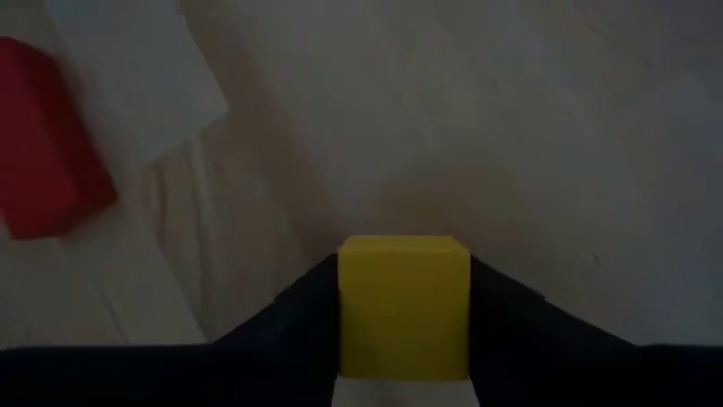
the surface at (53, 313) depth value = 13.6 cm
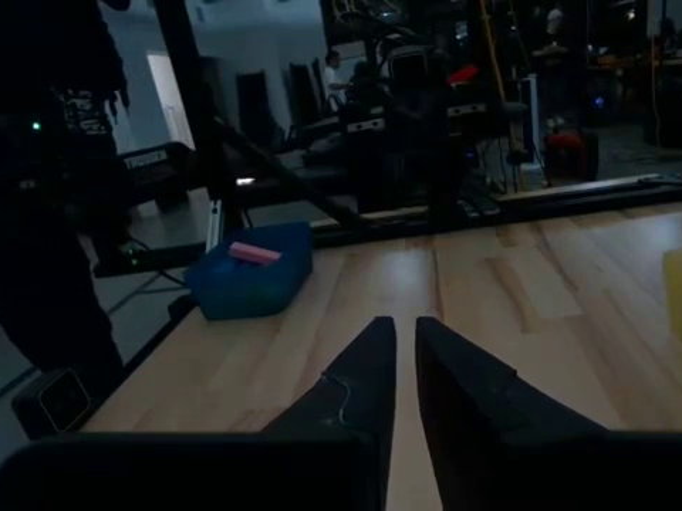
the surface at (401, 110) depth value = 56.3 cm
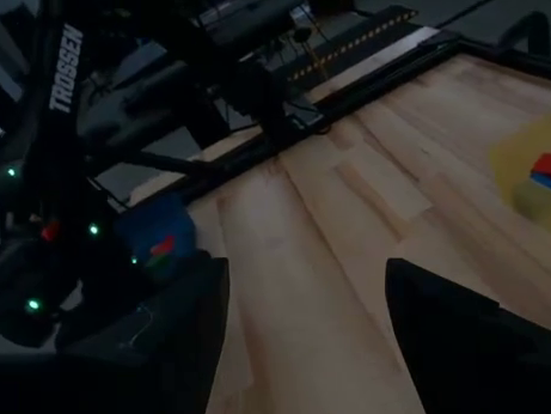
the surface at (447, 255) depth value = 41.7 cm
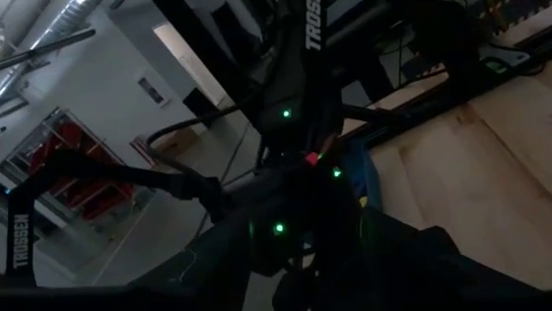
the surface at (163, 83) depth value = 522.7 cm
